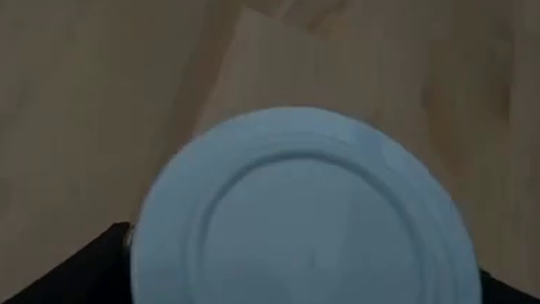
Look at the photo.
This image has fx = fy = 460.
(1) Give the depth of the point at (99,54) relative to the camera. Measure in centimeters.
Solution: About 18.0 centimeters
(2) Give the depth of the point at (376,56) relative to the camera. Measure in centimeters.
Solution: About 22.9 centimeters
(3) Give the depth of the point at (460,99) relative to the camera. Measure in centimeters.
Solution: About 23.7 centimeters
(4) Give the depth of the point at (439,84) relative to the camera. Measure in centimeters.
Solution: About 23.6 centimeters
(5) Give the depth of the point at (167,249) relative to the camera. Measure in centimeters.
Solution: About 6.1 centimeters
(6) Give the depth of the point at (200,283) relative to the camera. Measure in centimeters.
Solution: About 5.8 centimeters
